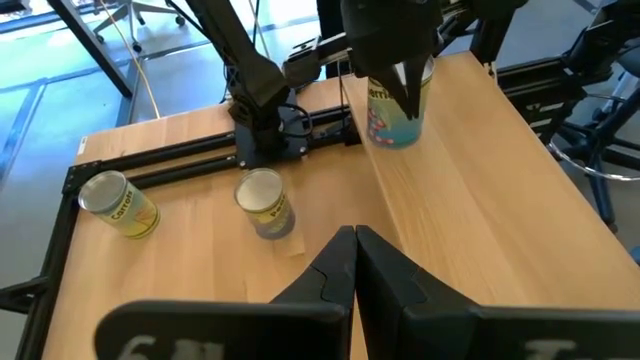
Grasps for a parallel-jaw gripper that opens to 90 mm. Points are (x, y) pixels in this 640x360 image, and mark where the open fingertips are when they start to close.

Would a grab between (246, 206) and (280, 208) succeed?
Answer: No

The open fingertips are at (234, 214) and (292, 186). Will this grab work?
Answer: Yes

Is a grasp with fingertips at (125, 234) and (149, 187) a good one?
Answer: No

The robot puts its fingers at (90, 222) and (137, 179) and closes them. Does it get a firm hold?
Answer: Yes

